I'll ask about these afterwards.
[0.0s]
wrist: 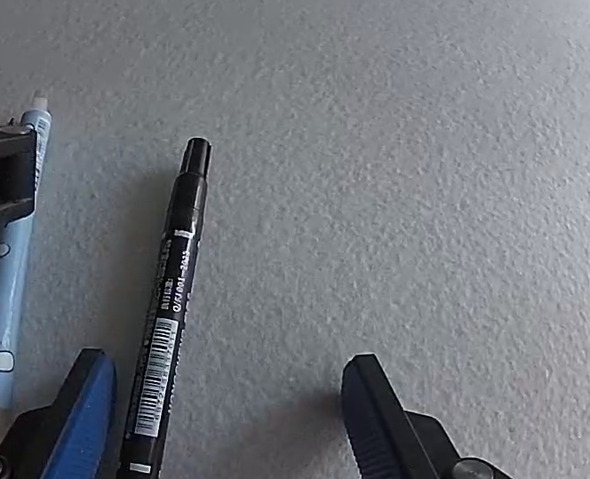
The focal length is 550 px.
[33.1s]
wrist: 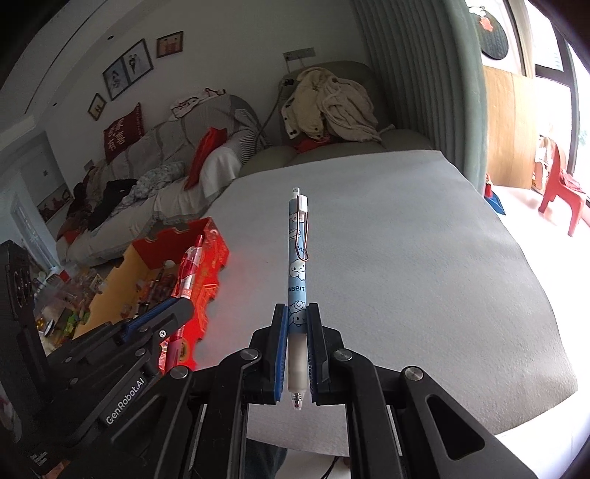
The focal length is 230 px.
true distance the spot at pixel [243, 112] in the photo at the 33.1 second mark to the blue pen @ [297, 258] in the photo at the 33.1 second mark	71.2 in
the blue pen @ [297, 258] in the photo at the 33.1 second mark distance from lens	5.4 in
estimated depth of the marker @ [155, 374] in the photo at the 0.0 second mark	4.6 in
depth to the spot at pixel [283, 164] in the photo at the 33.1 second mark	43.1 in
